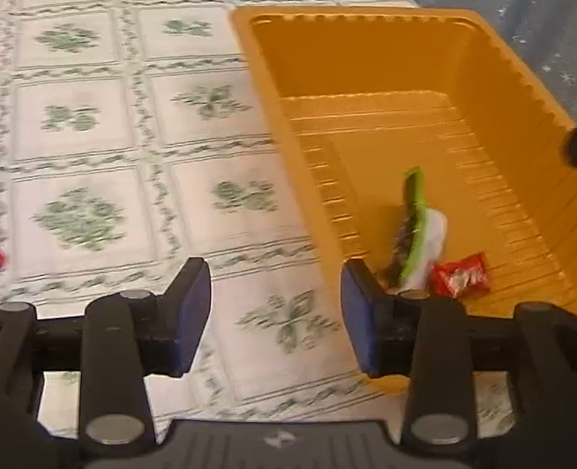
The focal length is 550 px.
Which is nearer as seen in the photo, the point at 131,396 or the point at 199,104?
the point at 131,396

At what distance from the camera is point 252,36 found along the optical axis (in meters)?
0.340

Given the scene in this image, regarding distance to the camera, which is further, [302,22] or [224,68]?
[224,68]

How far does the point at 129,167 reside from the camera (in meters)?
0.338

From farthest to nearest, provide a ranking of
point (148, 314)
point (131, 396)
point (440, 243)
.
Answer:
point (440, 243) > point (148, 314) > point (131, 396)

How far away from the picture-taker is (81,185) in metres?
0.323

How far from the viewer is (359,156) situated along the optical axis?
0.384m

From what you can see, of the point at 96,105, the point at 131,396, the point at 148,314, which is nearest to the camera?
the point at 131,396

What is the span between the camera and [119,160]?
1.116 ft

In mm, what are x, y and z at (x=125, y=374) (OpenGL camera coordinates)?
(-24, -21, -77)

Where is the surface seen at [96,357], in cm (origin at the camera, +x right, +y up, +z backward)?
(-2.9, -2.0, -8.1)

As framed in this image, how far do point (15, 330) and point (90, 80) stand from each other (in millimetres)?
329

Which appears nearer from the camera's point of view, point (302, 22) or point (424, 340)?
point (424, 340)

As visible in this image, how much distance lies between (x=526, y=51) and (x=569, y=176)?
914 millimetres

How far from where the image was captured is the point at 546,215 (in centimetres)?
36.0

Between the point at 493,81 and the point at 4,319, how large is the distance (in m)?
0.395

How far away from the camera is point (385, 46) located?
404mm

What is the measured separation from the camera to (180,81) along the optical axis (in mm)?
393

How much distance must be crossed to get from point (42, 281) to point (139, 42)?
21.8cm

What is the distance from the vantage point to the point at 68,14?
415mm

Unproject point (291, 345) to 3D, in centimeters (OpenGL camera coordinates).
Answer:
(0.2, -5.9, -28.9)

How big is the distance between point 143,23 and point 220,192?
18.5 cm

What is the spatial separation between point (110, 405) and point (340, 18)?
362 mm
